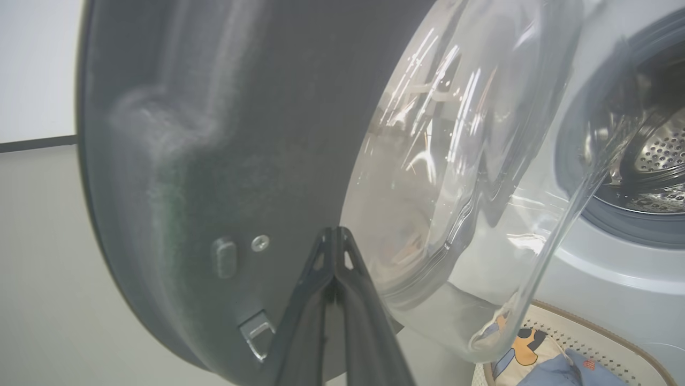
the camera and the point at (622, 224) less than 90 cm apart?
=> yes
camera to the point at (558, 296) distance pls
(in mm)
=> 470 mm
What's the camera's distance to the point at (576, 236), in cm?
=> 41.3 cm
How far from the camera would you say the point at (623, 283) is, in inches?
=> 15.6 in
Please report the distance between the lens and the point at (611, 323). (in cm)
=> 43.1 cm
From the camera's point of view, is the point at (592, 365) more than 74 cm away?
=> no
